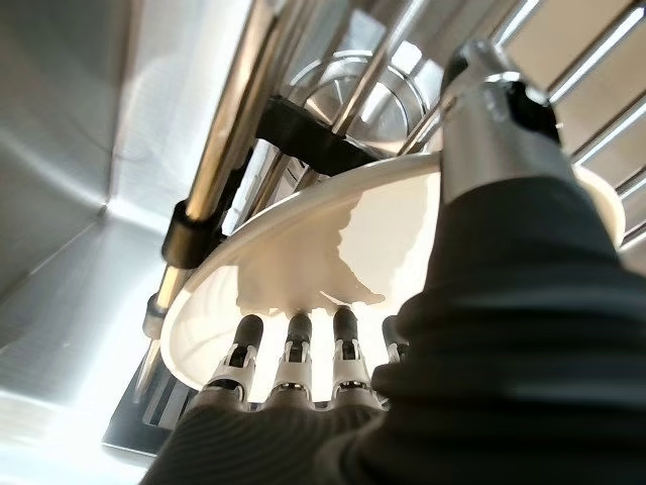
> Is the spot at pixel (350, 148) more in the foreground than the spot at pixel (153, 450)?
yes
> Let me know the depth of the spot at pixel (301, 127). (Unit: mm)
The spot at pixel (301, 127) sits about 131 millimetres away.
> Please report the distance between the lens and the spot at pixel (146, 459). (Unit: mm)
Around 192 millimetres.
